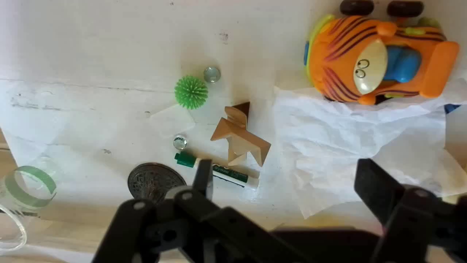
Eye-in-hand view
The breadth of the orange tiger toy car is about 65 mm.
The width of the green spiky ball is 37 mm.
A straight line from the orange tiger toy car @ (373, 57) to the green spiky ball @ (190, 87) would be 181 mm long.
